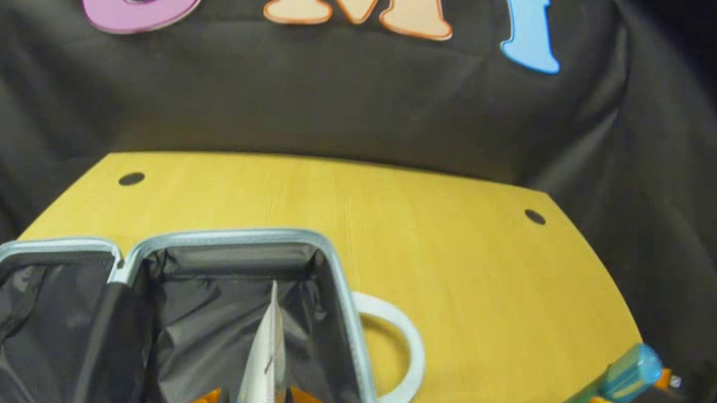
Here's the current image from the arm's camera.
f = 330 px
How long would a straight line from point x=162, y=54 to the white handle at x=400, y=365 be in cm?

Close to 68.7 cm.

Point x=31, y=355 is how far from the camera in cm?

15.7 cm, roughly.

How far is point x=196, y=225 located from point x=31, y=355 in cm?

Close to 32.6 cm.

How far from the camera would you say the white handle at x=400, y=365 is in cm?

Roughly 30.7 cm.

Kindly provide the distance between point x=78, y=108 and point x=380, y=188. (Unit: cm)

Around 68.6 cm, point to point.

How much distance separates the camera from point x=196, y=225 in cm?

It's about 45.5 cm away.

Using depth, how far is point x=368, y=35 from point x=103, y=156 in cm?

It comes to 65.5 cm.

